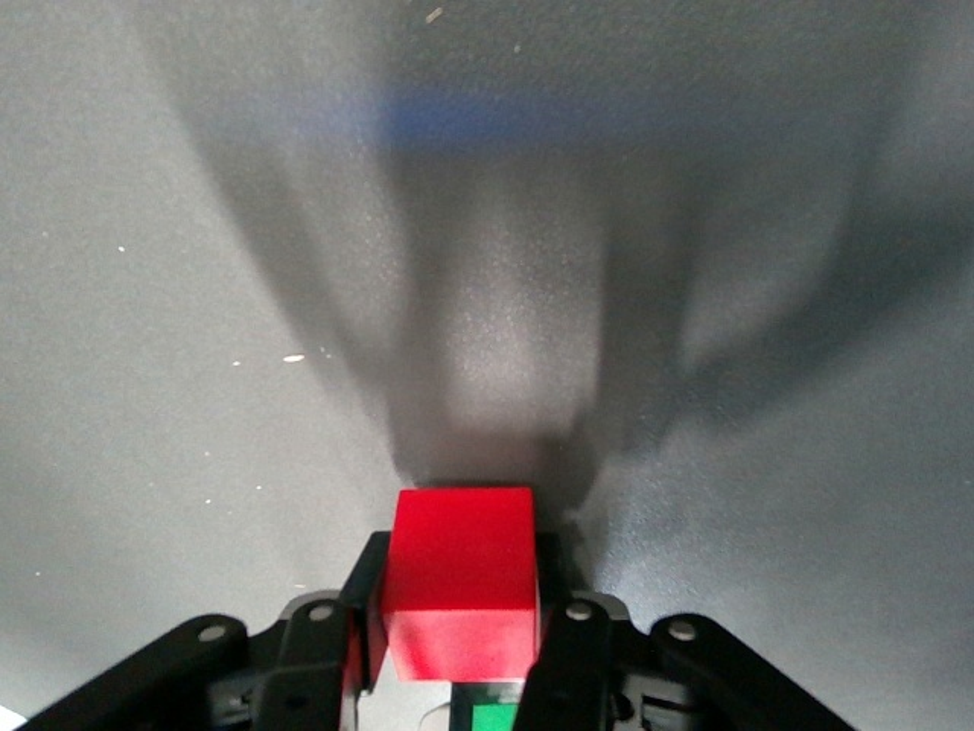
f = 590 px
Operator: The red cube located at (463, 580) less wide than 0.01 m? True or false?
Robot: false
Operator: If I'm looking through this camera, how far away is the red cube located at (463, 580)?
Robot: 130 mm
